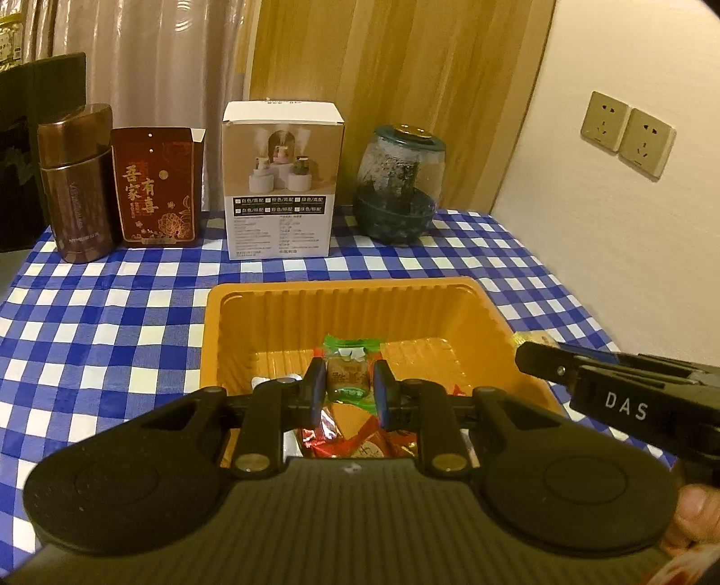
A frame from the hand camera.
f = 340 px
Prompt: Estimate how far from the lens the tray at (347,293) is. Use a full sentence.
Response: The tray at (347,293) has a depth from the camera of 31.0 cm.

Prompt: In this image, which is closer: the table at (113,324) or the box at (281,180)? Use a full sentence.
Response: Of the table at (113,324) and the box at (281,180), the one in front from the camera's view is the table.

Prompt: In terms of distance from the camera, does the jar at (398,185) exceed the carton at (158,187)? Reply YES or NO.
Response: YES.

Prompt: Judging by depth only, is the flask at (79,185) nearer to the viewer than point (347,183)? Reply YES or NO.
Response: YES.

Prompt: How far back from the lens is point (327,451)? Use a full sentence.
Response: In camera coordinates, point (327,451) has a depth of 22.4 cm.

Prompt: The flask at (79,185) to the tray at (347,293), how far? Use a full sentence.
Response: distance from the flask at (79,185) to the tray at (347,293) is roughly 34.6 cm

